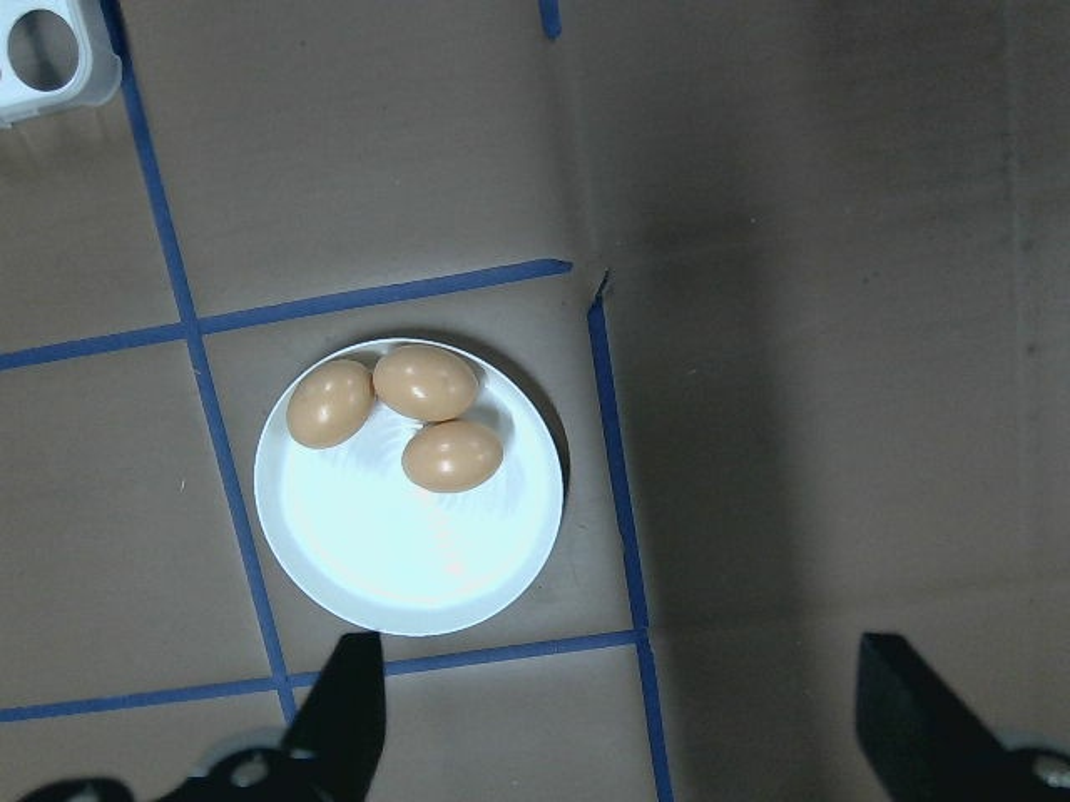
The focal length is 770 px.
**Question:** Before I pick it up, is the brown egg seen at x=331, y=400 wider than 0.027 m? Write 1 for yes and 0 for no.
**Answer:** 1

